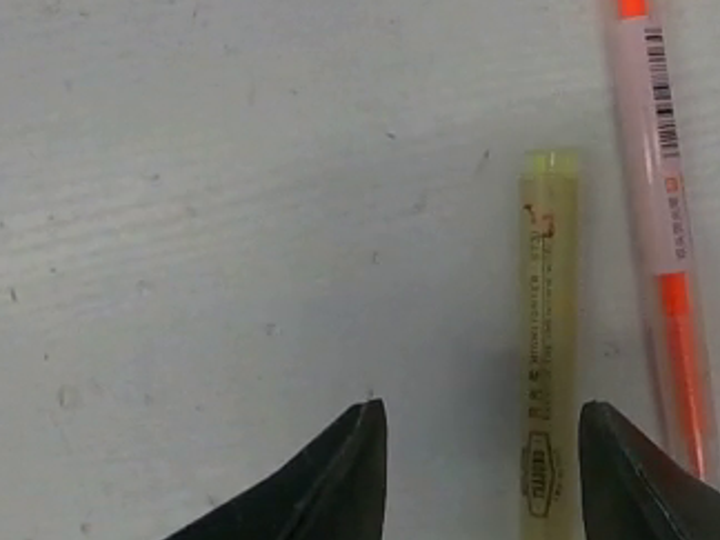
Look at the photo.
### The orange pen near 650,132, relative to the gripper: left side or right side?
right

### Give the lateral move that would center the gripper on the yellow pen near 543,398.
right by 1.2 cm

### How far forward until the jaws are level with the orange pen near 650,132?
4.8 cm

